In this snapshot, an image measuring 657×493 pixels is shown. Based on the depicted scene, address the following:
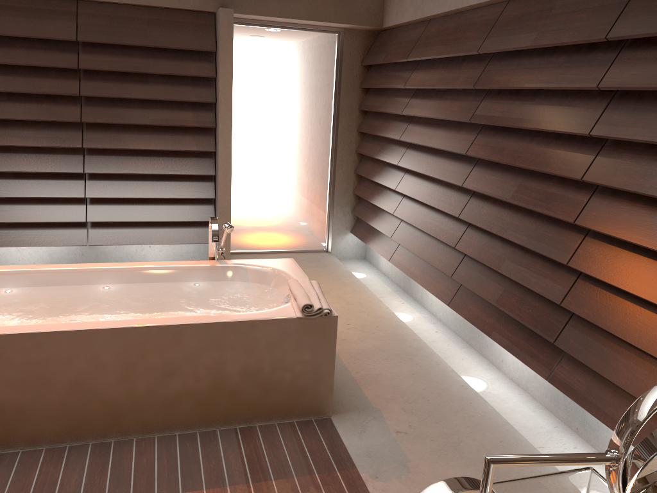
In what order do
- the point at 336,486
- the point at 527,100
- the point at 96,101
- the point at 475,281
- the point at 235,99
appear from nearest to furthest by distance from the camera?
the point at 336,486
the point at 527,100
the point at 475,281
the point at 96,101
the point at 235,99

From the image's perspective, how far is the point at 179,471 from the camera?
2194 mm

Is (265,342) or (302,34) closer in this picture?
(265,342)

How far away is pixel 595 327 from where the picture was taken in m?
2.47

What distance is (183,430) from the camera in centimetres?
244

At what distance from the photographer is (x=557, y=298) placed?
2597 millimetres

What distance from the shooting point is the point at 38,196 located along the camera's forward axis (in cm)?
425

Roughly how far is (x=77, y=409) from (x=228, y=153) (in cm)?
252

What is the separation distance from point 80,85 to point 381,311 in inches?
108

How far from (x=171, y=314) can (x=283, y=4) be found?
289 cm

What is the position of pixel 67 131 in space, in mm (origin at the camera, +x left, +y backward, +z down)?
(1945, -4244, -854)

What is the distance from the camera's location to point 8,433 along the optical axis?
2.23m

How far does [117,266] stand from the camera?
2991 millimetres

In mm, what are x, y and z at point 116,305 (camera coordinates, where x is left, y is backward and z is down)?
(1004, -2695, 278)

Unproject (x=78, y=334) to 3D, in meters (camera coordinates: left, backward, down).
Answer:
(0.97, -2.21, 0.34)

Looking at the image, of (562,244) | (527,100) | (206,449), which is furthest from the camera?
(527,100)

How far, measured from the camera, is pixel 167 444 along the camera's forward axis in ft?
7.71

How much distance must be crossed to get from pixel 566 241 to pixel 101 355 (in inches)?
81.3

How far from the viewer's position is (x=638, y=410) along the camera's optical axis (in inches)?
21.3

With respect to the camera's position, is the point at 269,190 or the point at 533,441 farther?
the point at 269,190

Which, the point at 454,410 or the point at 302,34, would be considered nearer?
the point at 454,410

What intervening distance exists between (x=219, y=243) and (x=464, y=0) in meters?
2.50

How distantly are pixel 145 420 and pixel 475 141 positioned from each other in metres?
2.29
